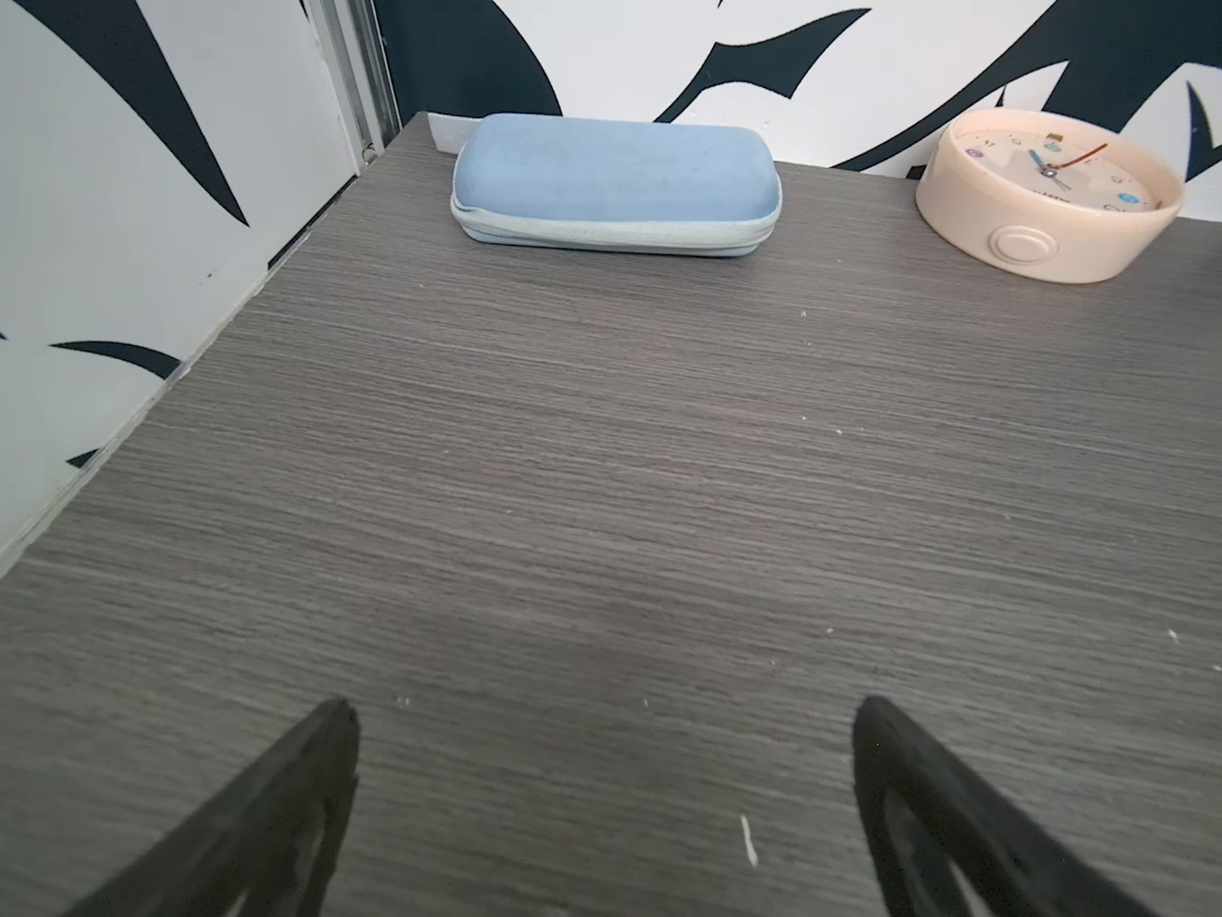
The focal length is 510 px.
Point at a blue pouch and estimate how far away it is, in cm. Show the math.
Position in the image: (557, 183)
Opposite edges: (454, 175), (781, 196)
Size in pixels = sqrt((781 - 454)**2 + (196 - 175)**2) = 328 px
Physical size ~ 18.1 cm
Depth = focal length * physical size / size in pixels = 510 * 18.1 / 328 = 28.1 cm
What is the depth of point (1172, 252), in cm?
33.4
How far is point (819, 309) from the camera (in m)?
0.278
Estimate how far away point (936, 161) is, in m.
0.334
